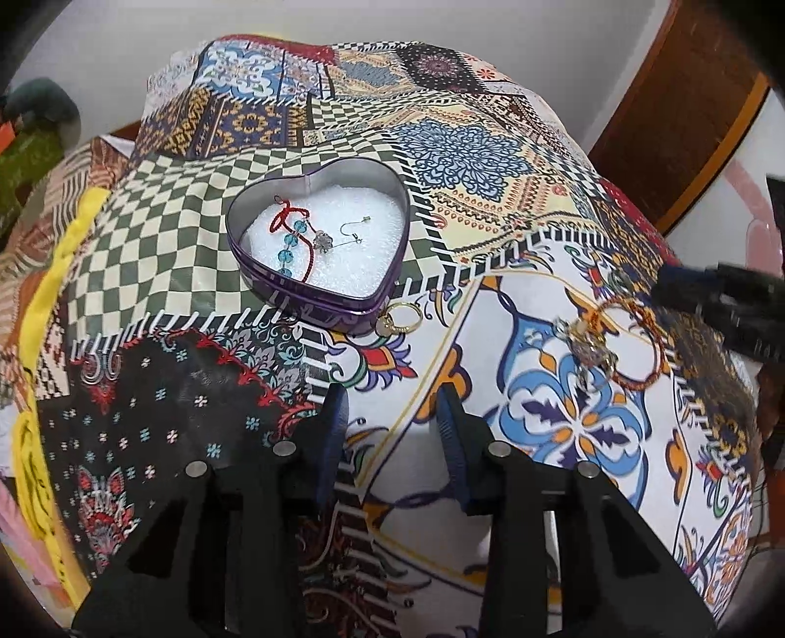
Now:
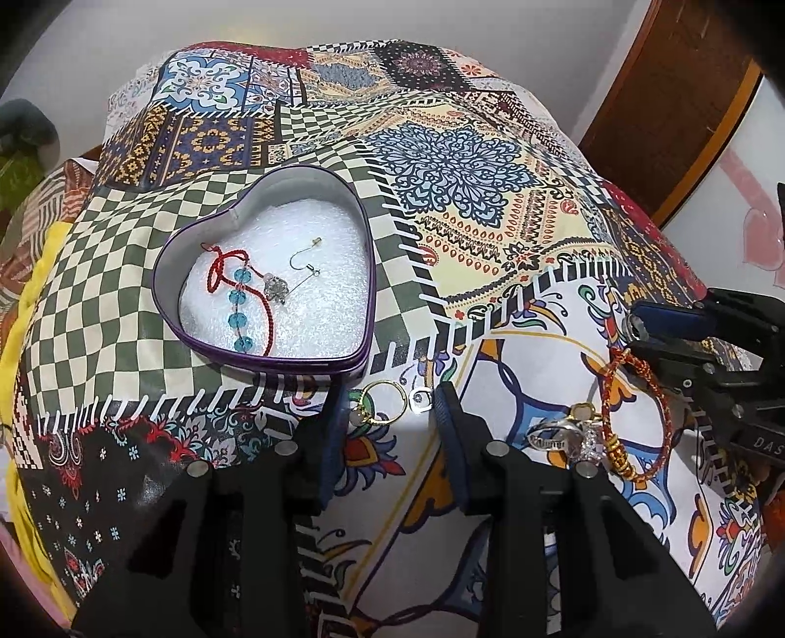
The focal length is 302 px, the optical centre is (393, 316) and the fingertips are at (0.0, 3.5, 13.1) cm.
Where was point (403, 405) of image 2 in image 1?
[419, 319]
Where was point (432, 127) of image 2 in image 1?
[447, 123]
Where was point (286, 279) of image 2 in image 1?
[333, 237]
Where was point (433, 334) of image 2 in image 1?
[442, 274]
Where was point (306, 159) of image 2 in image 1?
[338, 143]
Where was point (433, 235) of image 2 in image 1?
[444, 206]
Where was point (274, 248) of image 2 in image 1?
[331, 214]
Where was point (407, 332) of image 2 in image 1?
[421, 272]
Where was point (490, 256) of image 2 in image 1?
[492, 221]
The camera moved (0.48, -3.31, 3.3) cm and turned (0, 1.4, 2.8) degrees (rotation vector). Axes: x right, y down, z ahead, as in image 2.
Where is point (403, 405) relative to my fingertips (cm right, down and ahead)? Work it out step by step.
In image 1: (419, 319)
Lens distortion: small
With the camera's turn undone = (419, 319) rotated by (0, -1.4, -2.8) degrees = (412, 318)
Disparity in y = 318 − 405 = -87 px
Pixels from centre = 318 − 316 = 2 px
Depth = (focal length × move down − pixels from centre × move ahead) / disparity = (302 × (-3.31) − 2 × 3.3) / (-87) = (-999.62 − 6.6) / (-87) = -1006.22 / (-87) = 11.6 cm
Right of the camera = (x − centre x) × depth / focal length = (403 − 393) × 11.6 / 302 = 0.4 cm
Down from the camera = (y − centre y) × depth / focal length = (405 − 316) × 11.6 / 302 = 3.4 cm
Offset = (right, down, depth) − fingertips = (0.4, 3.4, 11.6) − (0.0, 3.5, 13.1) = (0.4, -0.1, -1.5) cm
Is that point where the fingertips would close? yes
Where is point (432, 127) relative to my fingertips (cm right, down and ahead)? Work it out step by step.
In image 1: (447, 123)
Lens distortion: too large to triangulate
Depth by eye ≈ 23.7 cm
Right of the camera ≈ 3.6 cm
Down from the camera ≈ -17.4 cm
Offset = (right, down, depth) − fingertips = (3.6, -17.4, 23.7) − (0.0, 3.5, 13.1) = (3.6, -20.9, 10.6) cm
Is that point where the fingertips would close? no
